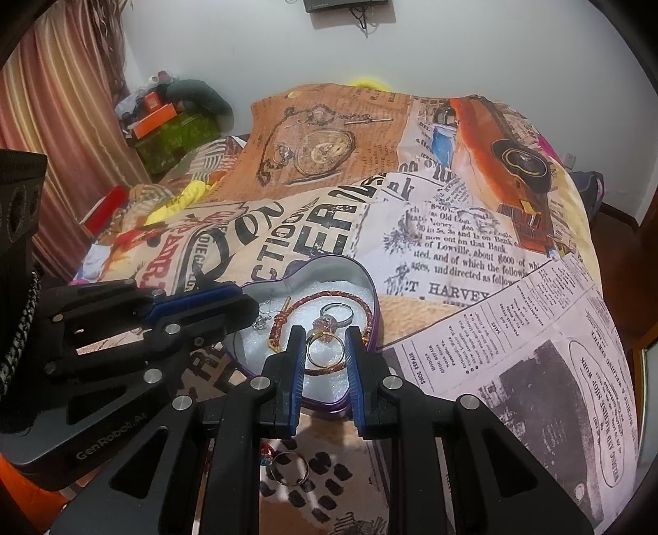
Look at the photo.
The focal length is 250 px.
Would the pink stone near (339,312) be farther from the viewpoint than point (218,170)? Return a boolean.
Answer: False
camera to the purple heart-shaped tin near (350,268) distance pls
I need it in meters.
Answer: Approx. 0.164 meters
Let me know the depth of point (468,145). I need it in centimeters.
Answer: Approx. 41.6 centimeters
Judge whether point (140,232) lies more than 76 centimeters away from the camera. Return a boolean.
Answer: False
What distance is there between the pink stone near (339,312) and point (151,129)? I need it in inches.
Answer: Approx. 62.0 inches
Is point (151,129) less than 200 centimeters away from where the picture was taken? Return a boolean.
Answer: True
